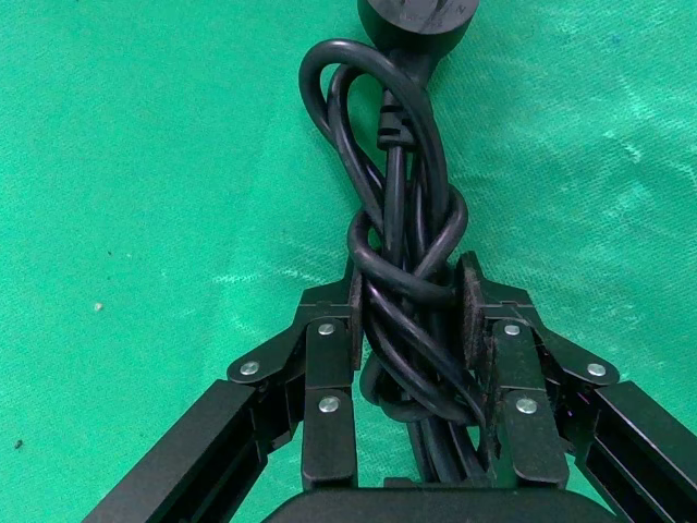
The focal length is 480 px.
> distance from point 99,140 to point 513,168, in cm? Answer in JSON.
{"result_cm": 14.2}
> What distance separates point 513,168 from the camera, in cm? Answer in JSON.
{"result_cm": 16.0}
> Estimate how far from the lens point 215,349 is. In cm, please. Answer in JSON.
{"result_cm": 17.4}
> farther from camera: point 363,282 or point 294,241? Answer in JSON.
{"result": "point 294,241"}
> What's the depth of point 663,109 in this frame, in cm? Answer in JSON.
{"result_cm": 14.8}
